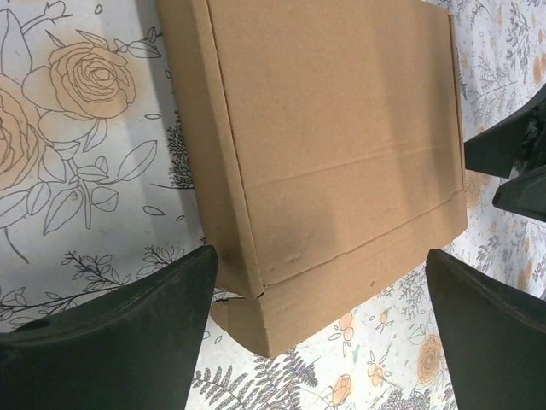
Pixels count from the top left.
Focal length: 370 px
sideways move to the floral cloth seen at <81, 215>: left: 3.3 in
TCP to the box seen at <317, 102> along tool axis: 2.4 in
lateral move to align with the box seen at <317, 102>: left: 0.1 in
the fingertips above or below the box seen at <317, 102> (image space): below
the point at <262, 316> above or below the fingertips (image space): below
